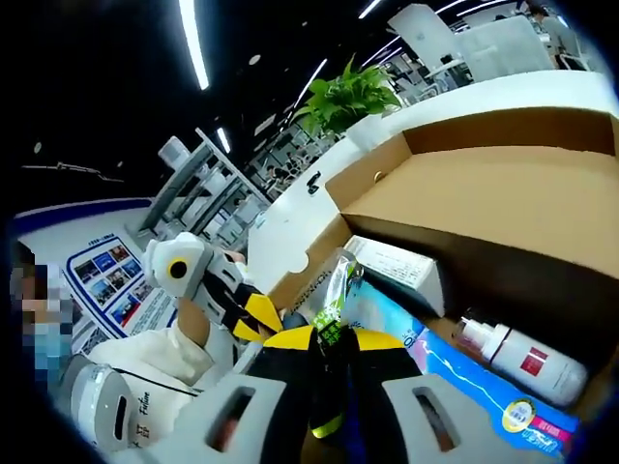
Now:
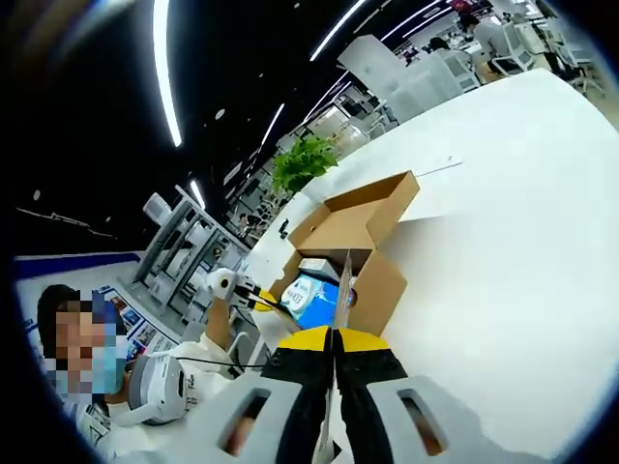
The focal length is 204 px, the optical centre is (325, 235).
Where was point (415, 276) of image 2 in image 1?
out of view
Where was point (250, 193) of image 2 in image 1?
[282, 148]
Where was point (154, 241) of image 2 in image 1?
[166, 187]
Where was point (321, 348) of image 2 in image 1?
on the gripper
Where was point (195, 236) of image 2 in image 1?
[213, 183]
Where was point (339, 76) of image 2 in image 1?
[388, 41]
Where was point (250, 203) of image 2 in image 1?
[280, 157]
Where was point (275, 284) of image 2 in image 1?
[284, 282]
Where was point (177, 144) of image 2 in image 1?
[203, 87]
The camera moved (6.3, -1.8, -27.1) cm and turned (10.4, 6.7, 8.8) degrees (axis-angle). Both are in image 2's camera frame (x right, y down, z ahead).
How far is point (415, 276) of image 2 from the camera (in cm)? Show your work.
Match in image 1: out of view, so can't triangulate
Depth ≈ 28.6 cm
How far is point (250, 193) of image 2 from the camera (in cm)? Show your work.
Match in image 1: (282, 148)
Lens distortion: too large to triangulate
Depth ≈ 513.6 cm
